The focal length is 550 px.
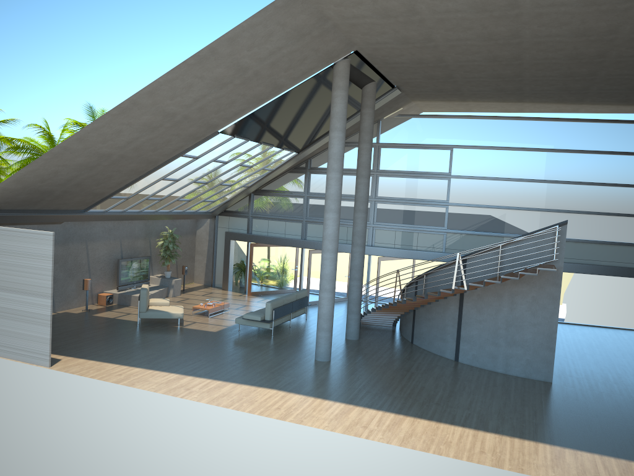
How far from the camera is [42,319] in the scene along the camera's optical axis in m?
11.2

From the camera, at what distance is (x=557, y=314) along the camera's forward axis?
1216 cm

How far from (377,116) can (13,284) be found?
1167 centimetres

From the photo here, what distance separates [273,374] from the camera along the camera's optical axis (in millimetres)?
11619

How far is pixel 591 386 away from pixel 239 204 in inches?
536

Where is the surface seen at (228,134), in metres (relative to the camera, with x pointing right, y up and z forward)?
(-2.23, 2.62, 13.86)

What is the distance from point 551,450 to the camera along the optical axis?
28.7 feet

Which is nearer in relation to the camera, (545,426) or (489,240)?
(545,426)

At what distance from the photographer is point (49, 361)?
11.2 m

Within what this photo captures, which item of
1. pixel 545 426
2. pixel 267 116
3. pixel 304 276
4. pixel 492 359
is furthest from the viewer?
pixel 304 276

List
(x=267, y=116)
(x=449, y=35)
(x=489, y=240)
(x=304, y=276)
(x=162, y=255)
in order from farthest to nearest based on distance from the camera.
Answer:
(x=304, y=276) > (x=162, y=255) > (x=489, y=240) > (x=267, y=116) > (x=449, y=35)

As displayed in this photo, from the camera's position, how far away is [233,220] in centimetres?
2140

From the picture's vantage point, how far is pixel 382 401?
1046 cm

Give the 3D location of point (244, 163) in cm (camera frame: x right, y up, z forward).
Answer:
(-221, 228, 1681)

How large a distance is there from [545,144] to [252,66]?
1051 centimetres

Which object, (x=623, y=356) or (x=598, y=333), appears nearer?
(x=623, y=356)

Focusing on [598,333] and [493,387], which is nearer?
[493,387]

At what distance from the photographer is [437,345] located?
550 inches

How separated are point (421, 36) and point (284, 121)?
4812 millimetres

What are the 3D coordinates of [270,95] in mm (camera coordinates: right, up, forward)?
(-1078, 3291, 12660)

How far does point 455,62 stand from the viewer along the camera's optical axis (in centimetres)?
1282

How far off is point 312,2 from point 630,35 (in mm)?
5924

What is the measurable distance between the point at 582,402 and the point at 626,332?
864cm
